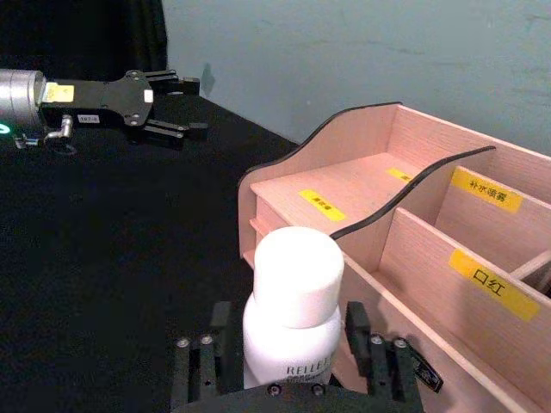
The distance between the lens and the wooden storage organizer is 27.9 centimetres.
